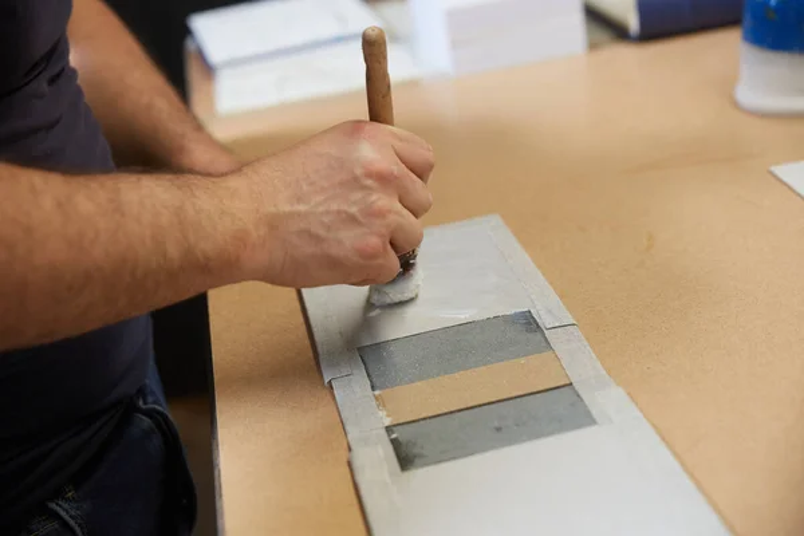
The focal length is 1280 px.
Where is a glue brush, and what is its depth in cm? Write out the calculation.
Pixel: (385, 117)
Opposite edges: (374, 26), (401, 302)
Size in pixels = √((401 − 374)² + (302 − 26)²) = 277 px
True size ≈ 16.5 cm
Depth = focal length × true size ÷ size in pixels = 1280 × 16.5 ÷ 277 = 76.2 cm
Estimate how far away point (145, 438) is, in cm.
85.1
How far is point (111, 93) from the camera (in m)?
0.97
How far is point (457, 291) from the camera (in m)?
0.79
